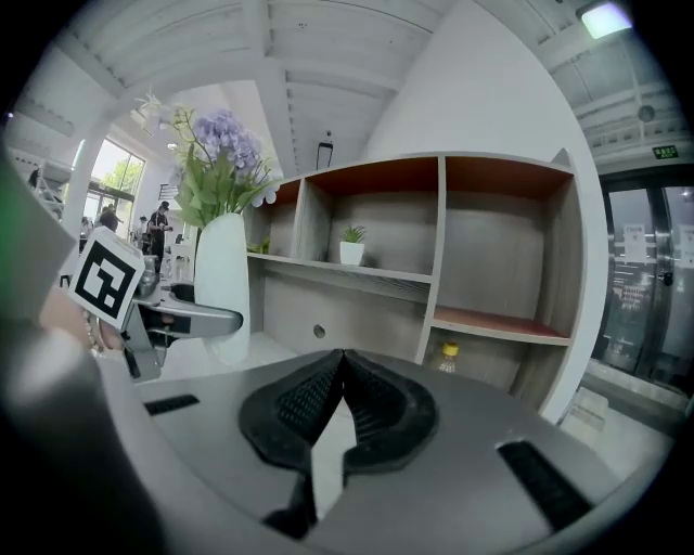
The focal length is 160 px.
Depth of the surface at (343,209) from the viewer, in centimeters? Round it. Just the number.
46
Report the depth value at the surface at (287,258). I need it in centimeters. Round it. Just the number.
38
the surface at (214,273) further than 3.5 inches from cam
yes
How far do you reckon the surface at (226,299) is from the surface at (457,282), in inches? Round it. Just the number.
16
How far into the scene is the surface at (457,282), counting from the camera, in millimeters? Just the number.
323
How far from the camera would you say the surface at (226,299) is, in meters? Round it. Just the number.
0.16
